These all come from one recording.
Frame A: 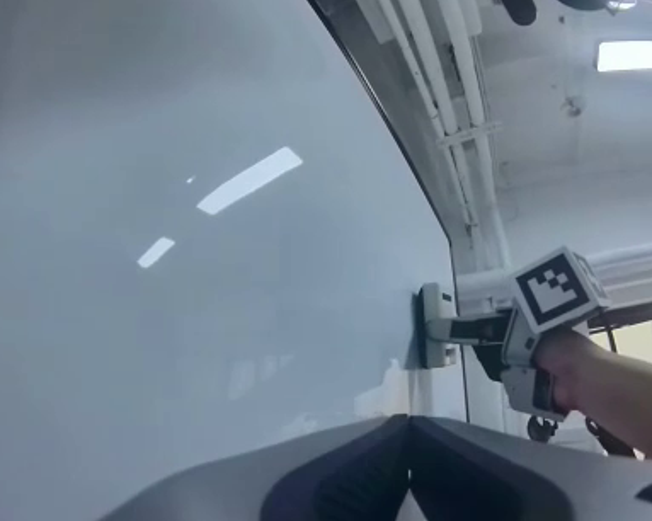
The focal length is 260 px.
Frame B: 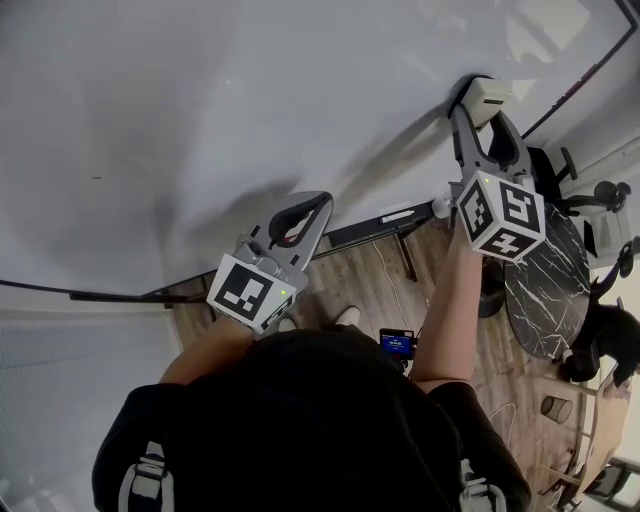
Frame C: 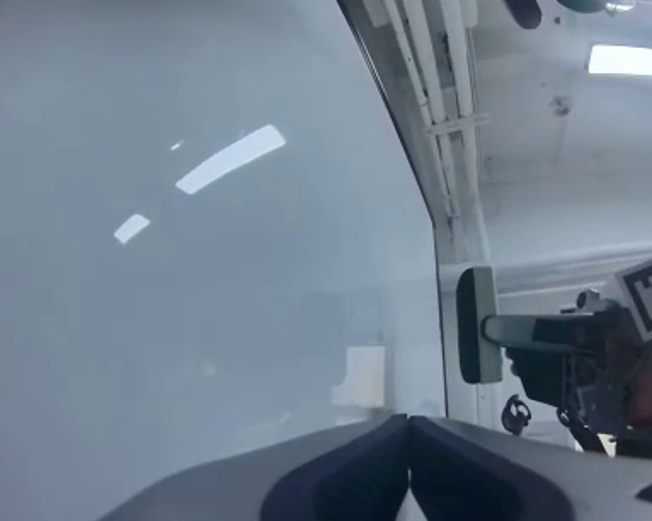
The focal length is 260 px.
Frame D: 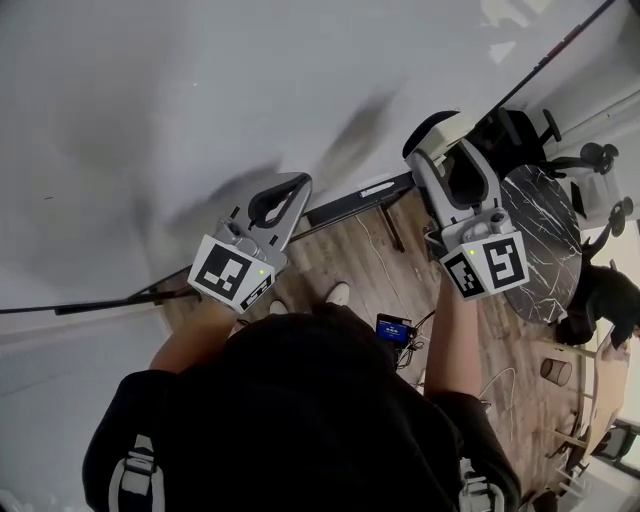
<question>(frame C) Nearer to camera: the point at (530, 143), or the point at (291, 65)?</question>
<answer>The point at (291, 65) sits closer.</answer>
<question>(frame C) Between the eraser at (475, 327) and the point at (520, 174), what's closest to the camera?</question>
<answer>the eraser at (475, 327)</answer>
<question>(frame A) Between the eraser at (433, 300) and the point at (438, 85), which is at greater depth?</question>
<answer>The point at (438, 85) is the more distant one.</answer>
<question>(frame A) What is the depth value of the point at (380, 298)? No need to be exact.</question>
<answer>Depth: 26cm.</answer>
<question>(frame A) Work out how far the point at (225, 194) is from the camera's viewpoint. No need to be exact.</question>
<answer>Its depth is about 14cm.</answer>
